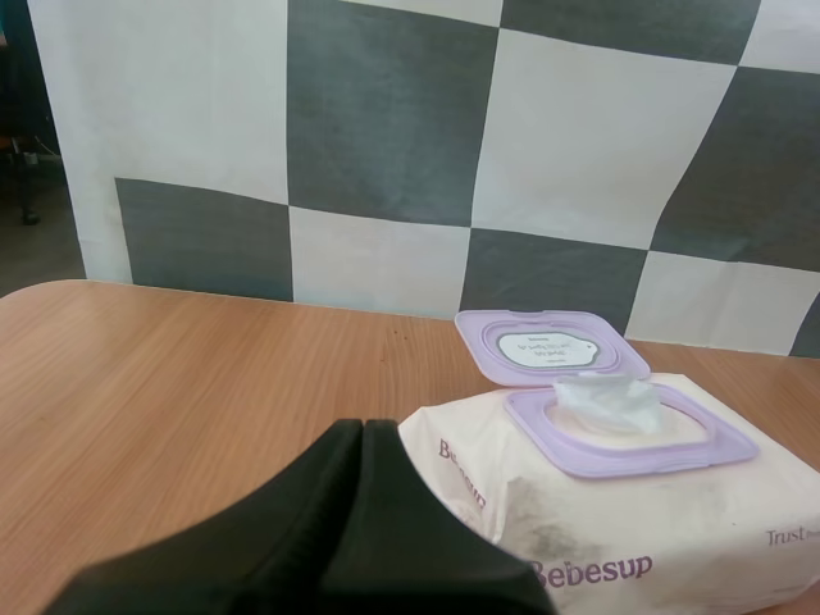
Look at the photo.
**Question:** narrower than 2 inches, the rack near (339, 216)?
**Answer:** not found

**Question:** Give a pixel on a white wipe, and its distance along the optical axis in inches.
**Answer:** (601, 401), 8.8 inches

